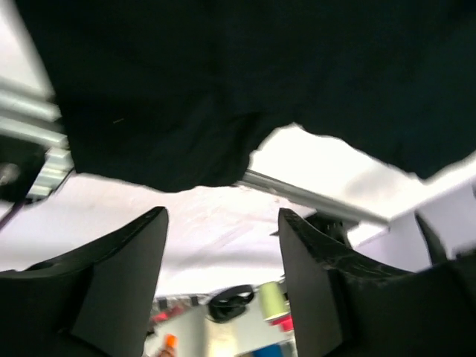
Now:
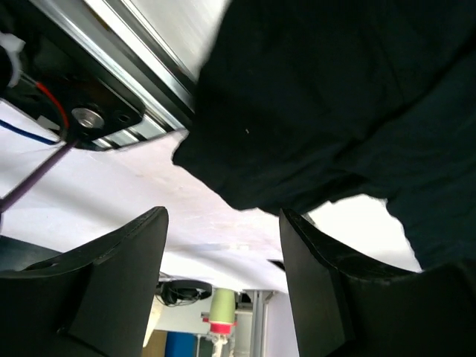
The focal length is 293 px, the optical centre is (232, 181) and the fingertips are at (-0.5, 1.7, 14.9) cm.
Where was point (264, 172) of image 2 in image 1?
[157, 147]
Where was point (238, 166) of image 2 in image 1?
[129, 152]
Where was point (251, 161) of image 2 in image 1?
[136, 144]
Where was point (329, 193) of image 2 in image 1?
[244, 141]
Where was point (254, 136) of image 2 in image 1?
[127, 124]
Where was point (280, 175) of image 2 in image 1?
[179, 144]
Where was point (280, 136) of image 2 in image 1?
[150, 112]
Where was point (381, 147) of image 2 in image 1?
[239, 78]
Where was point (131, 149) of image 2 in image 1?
[64, 185]
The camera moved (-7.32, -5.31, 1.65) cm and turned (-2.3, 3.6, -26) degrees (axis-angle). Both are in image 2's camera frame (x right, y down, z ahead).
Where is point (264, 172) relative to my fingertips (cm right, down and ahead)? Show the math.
In image 1: (157, 147)
Lens distortion: small
With the camera's turn undone = (157, 147) rotated by (2.3, -3.6, 26) degrees = (163, 100)
Shift in x = 163 - 264 = -101 px
Pixels from centre = 163 - 232 = -69 px
Depth = (focal length × move right - pixels from centre × move ahead) / shift = (293 × (-7.32) - (-69) × 1.65) / (-101) = (-2144.76 - (-113.85)) / (-101) = -2030.91 / (-101) = 20.1 cm
Right of the camera = (x - centre x) × depth / focal length = (264 - 232) × 20.1 / 293 = 2.2 cm
Down from the camera = (y - centre y) × depth / focal length = (172 - 181) × 20.1 / 293 = -0.6 cm
From the fingertips = (right, down, depth) - fingertips = (2.2, -0.6, 20.1) - (-0.5, 1.7, 14.9) = (2.7, -2.3, 5.2) cm
Would closing now pinch that exact spot? no
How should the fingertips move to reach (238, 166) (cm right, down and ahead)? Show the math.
In image 1: (129, 152)
Lens distortion: small
With the camera's turn undone = (129, 152) rotated by (2.3, -3.6, 26) degrees = (134, 92)
Shift in x = 134 - 238 = -104 px
Pixels from centre = 134 - 232 = -98 px
Depth = (focal length × move right - pixels from centre × move ahead) / shift = (293 × (-7.32) - (-98) × 1.65) / (-104) = (-2144.76 - (-161.7)) / (-104) = -1983.06 / (-104) = 19.1 cm
Right of the camera = (x - centre x) × depth / focal length = (238 - 232) × 19.1 / 293 = 0.4 cm
Down from the camera = (y - centre y) × depth / focal length = (166 - 181) × 19.1 / 293 = -1.0 cm
From the fingertips = (right, down, depth) - fingertips = (0.4, -1.0, 19.1) - (-0.5, 1.7, 14.9) = (0.9, -2.7, 4.2) cm
Would closing now pinch that exact spot? no
